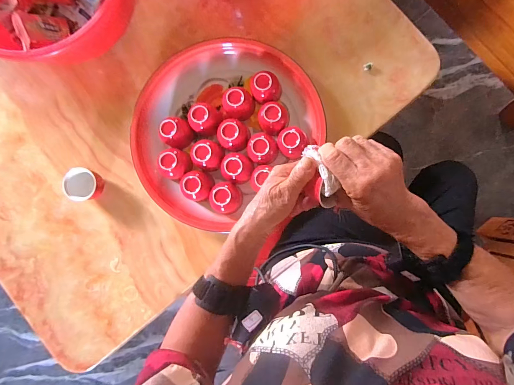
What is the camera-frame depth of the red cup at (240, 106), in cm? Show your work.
Edges: (240, 87), (240, 121)
Actual size across the line of sight ≈ 6.1 cm
Apparent size = 121 - 87 = 34 px
Focal length ≈ 300 px
Distance from the camera = focal length · actual size / apparent size = 300 · 6.1 / 34 = 53.8 cm
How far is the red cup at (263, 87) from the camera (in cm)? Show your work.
Edges: (264, 70), (264, 103)
Actual size across the line of sight ≈ 5.7 cm
Apparent size = 103 - 70 = 33 px
Distance from the camera = focal length · actual size / apparent size = 300 · 5.7 / 33 = 51.8 cm
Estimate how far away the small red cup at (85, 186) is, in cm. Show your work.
Edges: (62, 184), (104, 184)
Actual size across the line of sight ≈ 7.4 cm
Apparent size = 104 - 62 = 42 px
Distance from the camera = focal length · actual size / apparent size = 300 · 7.4 / 42 = 52.9 cm
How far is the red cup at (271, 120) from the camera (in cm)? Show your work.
Edges: (273, 101), (273, 135)
Actual size across the line of sight ≈ 6.0 cm
Apparent size = 135 - 101 = 34 px
Distance from the camera = focal length · actual size / apparent size = 300 · 6.0 / 34 = 52.9 cm
